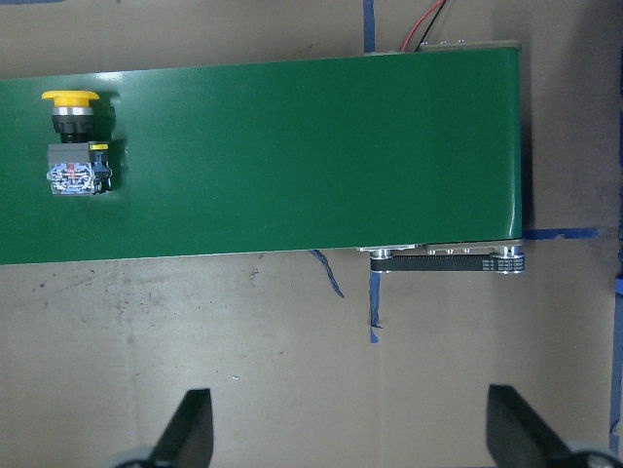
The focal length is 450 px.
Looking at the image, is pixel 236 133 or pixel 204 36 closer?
pixel 236 133

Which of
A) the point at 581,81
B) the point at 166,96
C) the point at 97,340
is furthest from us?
the point at 97,340

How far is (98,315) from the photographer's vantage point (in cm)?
45.3

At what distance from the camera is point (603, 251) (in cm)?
43.5

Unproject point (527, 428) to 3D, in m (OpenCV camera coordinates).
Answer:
(0.056, 0.051, 0.118)

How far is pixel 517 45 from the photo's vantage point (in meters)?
0.349

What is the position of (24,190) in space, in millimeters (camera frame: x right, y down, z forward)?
(-238, -36, 372)

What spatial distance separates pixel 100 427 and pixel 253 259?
0.779ft

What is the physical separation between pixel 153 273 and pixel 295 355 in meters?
0.163

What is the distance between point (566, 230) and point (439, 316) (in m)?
0.146

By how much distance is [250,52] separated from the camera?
0.424 meters

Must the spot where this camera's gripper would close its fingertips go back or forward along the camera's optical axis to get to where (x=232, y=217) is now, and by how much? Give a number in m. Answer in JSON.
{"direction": "forward", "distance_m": 0.206}

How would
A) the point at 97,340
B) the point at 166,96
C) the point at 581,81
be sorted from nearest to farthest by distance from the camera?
the point at 166,96 → the point at 581,81 → the point at 97,340

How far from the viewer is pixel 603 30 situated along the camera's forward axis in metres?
0.415

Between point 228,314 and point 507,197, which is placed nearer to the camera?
point 507,197

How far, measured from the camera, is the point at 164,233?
0.369 m

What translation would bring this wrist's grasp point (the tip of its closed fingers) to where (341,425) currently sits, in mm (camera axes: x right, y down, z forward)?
(16, 136, 299)

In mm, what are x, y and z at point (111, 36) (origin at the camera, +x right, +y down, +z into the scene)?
(-191, -186, 426)

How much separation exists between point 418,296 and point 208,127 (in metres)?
0.251

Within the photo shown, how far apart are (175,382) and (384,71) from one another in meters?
0.354

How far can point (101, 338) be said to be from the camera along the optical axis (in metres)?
0.455

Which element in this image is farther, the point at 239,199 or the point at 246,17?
the point at 246,17

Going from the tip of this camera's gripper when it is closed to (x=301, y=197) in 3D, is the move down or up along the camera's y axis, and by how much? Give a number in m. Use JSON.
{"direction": "up", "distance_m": 0.087}

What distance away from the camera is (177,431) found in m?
0.118

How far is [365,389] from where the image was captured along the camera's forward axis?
0.455m

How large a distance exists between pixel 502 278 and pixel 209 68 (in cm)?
32.8

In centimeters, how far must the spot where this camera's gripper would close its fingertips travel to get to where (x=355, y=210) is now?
21.9
